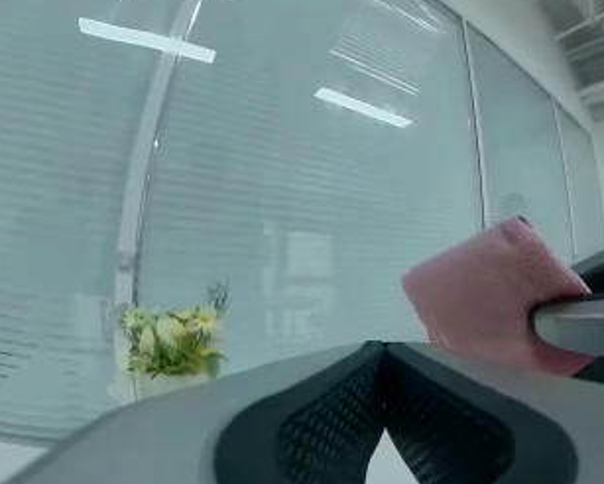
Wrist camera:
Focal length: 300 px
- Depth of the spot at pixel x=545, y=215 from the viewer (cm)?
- The depth is 124.2 cm.
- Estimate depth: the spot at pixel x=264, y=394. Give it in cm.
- Looks like 7.7 cm.
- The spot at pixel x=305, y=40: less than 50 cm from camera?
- No
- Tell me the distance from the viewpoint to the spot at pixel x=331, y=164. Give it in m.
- 0.728 m or so.
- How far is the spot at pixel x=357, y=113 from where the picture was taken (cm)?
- 76.5 cm, roughly.
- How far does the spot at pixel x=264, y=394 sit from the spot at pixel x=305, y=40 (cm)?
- About 86.1 cm apart.
